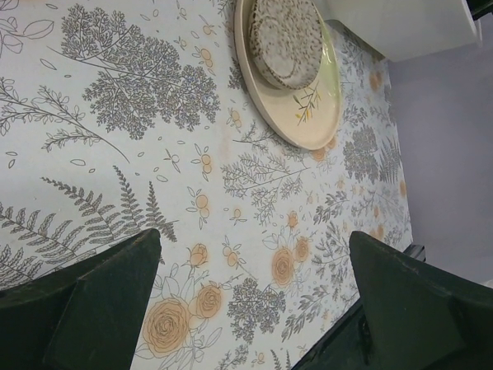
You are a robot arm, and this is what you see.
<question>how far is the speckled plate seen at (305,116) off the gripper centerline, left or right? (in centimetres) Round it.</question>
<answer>right by 6</answer>
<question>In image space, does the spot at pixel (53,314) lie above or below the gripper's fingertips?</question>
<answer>below</answer>
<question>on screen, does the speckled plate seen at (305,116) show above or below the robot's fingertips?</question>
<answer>above</answer>
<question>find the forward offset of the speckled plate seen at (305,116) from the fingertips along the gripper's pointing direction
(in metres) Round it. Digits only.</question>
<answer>0.25</answer>
